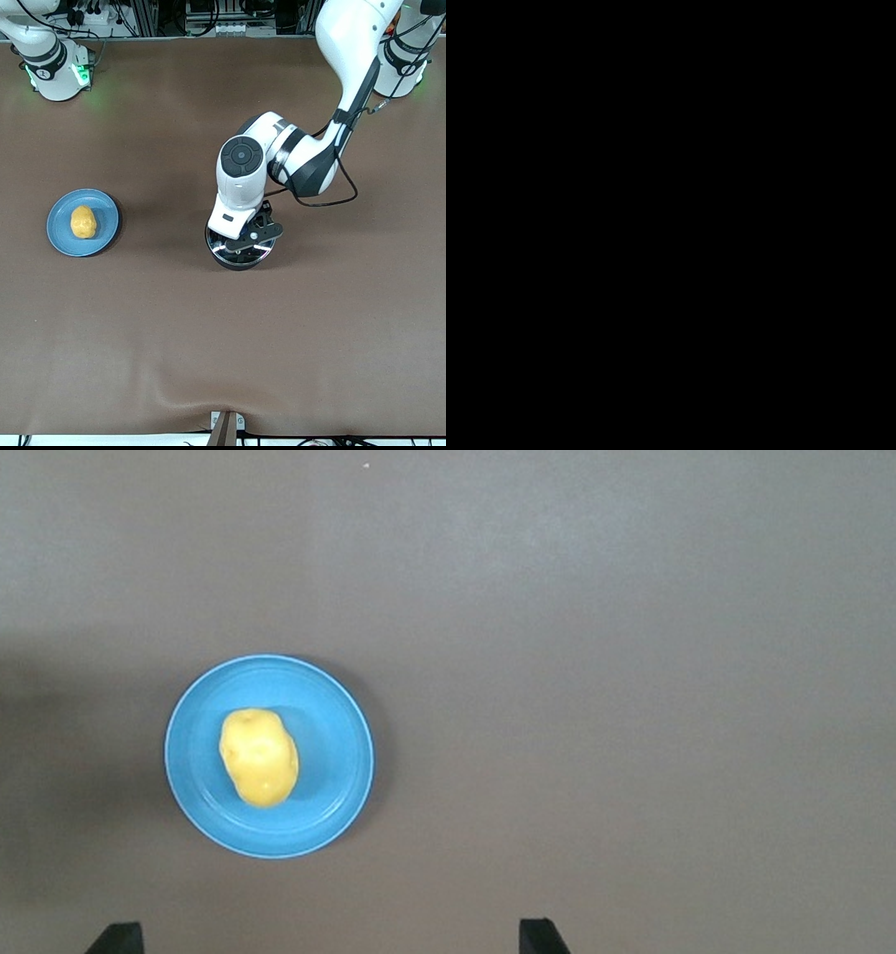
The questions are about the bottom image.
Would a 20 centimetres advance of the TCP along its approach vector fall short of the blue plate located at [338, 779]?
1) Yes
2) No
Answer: 1
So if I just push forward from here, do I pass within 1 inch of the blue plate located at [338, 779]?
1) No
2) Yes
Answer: 1
